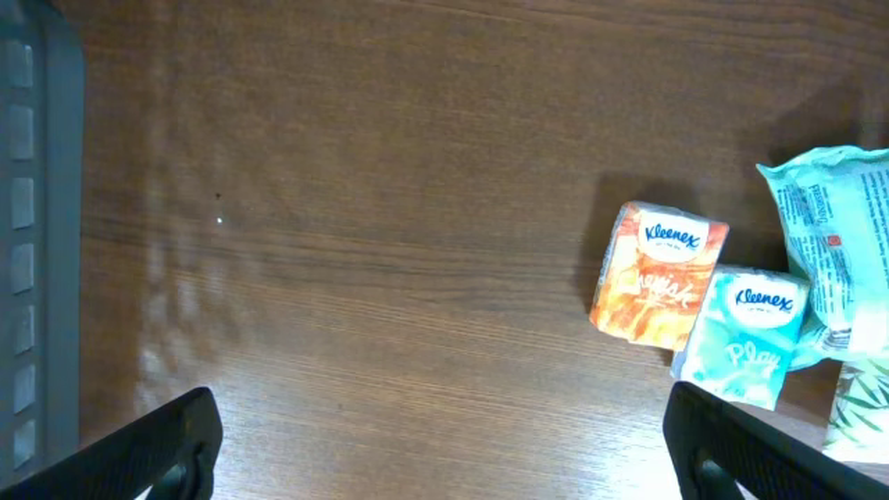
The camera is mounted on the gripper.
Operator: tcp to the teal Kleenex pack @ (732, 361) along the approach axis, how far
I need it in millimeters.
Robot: 122 millimeters
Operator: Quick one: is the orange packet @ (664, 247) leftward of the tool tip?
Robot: no
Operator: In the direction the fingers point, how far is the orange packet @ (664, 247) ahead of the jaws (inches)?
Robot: 5.9 inches
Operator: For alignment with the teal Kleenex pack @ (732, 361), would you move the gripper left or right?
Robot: right
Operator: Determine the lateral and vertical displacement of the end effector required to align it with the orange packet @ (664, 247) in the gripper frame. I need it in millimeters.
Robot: 119 millimeters right, 33 millimeters down
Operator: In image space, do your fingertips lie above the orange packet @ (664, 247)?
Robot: no
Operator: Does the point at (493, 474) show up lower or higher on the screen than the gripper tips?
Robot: lower
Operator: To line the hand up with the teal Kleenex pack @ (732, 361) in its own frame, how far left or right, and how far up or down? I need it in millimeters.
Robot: 157 millimeters right, 89 millimeters down
